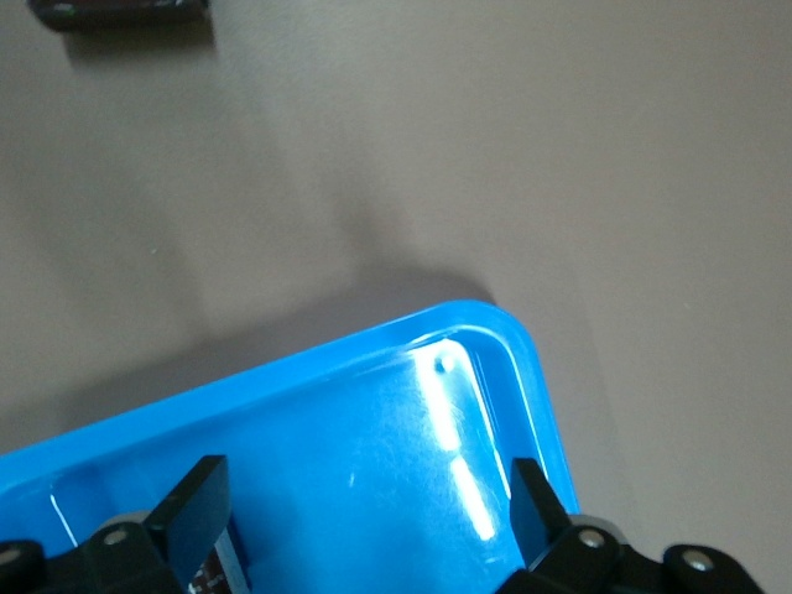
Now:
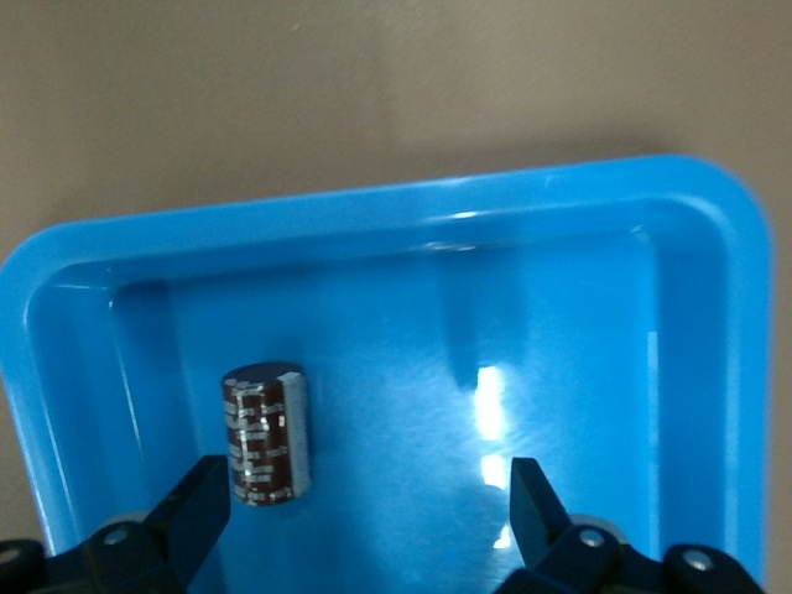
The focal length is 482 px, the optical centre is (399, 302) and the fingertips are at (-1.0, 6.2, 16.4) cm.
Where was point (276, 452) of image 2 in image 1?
[214, 581]
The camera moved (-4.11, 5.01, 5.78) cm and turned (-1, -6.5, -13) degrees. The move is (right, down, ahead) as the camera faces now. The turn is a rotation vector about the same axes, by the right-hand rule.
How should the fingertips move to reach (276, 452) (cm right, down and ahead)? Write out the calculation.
Same point in image 1: (214, 581)
Lens distortion: small
Without the rotation = (214, 581) rotated by (1, 6.5, 13) degrees = (222, 518)
Parallax in y = 518 - 452 = 66 px
Pixels from centre = 518 - 302 = 216 px
Depth = (focal length · move down - pixels from centre · move ahead) / parallax = (482 · 5.01 - 216 · 5.78) / 66 = (2414.82 - 1248.48) / 66 = 1166.34 / 66 = 17.7 cm
Right of the camera = (x - centre x) · depth / focal length = (276 - 399) · 17.7 / 482 = -4.5 cm
Down from the camera = (y - centre y) · depth / focal length = (452 - 302) · 17.7 / 482 = 5.5 cm
Offset = (right, down, depth) - fingertips = (-4.5, 5.5, 17.7) - (-1.0, 6.2, 16.4) = (-3.5, -0.7, 1.3) cm
If I closed now, would that point be between the fingertips? maybe
